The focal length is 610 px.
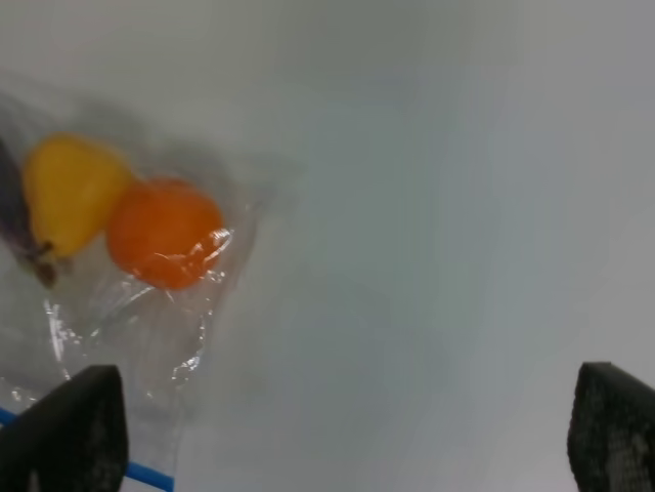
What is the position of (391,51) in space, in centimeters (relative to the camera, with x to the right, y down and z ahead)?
(5.3, -15.7, 49.2)

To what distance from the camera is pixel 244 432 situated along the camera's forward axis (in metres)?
0.425

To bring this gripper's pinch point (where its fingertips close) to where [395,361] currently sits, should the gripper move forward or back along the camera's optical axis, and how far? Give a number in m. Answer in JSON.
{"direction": "forward", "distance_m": 0.309}

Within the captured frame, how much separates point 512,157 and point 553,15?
0.409ft

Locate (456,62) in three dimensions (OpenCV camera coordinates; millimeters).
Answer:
(103, -147, 485)

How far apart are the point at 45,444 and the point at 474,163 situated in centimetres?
41.2

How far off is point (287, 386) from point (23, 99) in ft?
1.052

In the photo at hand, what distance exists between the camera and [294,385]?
43.0cm

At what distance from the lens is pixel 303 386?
429 mm

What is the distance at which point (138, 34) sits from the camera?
0.517 m

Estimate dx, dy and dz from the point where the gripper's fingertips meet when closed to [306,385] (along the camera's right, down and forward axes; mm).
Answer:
(-18, 64, 310)

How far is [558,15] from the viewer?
0.488 metres

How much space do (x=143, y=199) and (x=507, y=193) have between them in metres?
0.259

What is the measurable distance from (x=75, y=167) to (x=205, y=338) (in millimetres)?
148

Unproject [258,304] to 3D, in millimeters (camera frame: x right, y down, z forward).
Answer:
(-49, 40, 448)

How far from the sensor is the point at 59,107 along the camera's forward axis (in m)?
0.505

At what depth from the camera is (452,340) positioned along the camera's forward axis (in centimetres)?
42.9

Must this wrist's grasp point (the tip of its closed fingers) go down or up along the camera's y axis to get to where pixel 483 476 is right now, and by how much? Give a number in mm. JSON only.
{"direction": "down", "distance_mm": 115}

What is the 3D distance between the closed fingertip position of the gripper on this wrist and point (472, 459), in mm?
318

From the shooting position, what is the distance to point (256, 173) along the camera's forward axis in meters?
0.475

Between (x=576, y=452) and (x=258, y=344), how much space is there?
0.336m

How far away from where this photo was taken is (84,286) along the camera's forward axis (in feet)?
1.541
